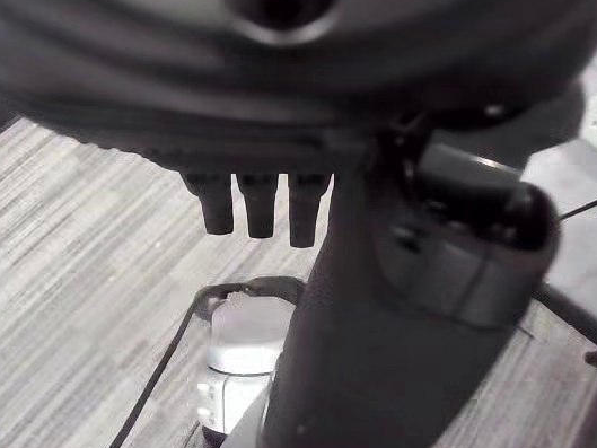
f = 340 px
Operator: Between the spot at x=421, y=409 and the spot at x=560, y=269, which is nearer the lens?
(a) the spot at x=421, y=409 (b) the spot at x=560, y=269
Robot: a
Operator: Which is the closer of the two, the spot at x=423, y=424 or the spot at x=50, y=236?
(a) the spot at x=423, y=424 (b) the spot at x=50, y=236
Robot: a
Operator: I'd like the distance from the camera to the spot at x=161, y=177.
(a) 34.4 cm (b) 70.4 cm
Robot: b
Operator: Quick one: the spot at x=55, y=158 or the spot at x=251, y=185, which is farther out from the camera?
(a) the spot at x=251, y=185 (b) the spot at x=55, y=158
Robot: b
